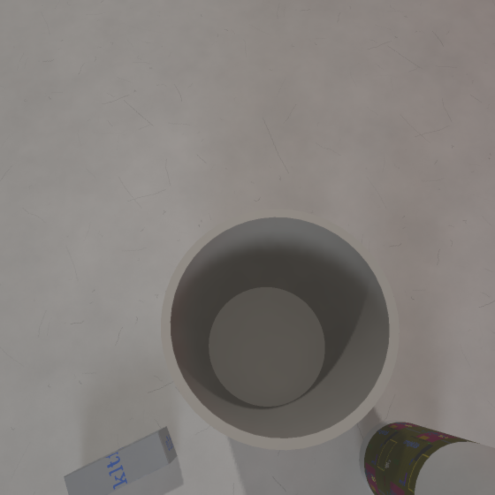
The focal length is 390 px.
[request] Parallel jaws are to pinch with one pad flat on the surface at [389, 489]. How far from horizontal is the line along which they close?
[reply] 0°.
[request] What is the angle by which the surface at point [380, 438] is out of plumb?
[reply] 0°.
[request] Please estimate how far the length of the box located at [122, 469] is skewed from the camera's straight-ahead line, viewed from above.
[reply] 67°.
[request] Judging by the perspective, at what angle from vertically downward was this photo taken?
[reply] 18°.
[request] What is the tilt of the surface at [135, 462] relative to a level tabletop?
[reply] 0°.
